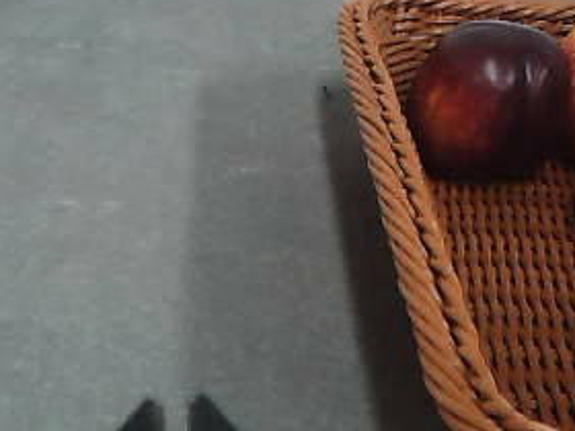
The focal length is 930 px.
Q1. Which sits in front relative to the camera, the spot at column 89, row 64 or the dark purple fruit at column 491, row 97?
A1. the dark purple fruit at column 491, row 97

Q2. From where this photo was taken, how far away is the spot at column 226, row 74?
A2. 478 mm

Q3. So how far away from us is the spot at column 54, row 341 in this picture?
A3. 291 mm

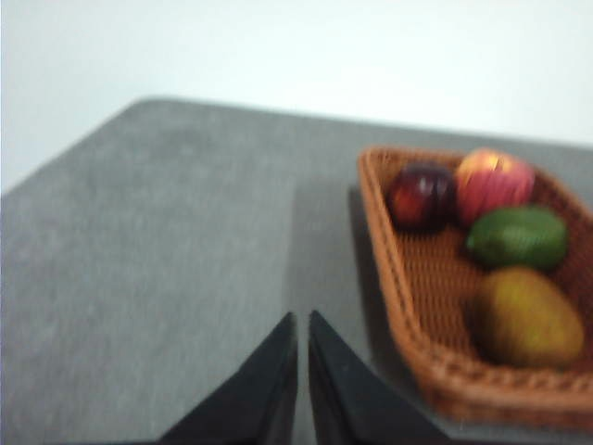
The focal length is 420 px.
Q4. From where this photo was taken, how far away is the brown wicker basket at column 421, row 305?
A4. 307 mm

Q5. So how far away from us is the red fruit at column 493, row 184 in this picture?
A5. 365 mm

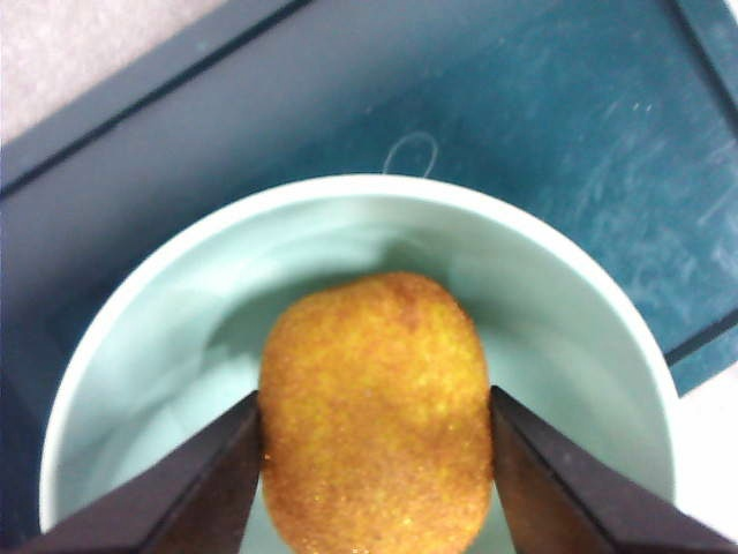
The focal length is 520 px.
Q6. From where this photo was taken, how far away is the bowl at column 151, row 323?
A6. 106 mm

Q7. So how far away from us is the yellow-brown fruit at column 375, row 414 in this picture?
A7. 105 mm

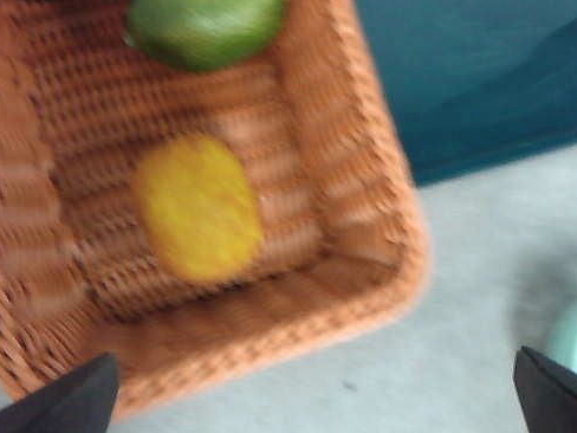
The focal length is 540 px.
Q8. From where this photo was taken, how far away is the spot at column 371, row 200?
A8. 268 mm

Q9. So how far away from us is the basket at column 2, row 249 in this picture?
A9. 228 mm

